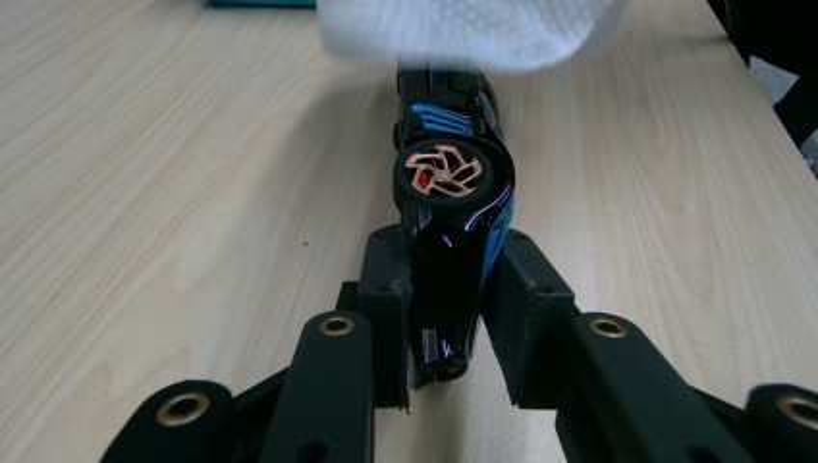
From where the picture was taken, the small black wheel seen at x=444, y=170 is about 0.077 m away.
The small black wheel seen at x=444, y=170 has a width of 0.018 m.
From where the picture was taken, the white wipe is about 0.128 m away.
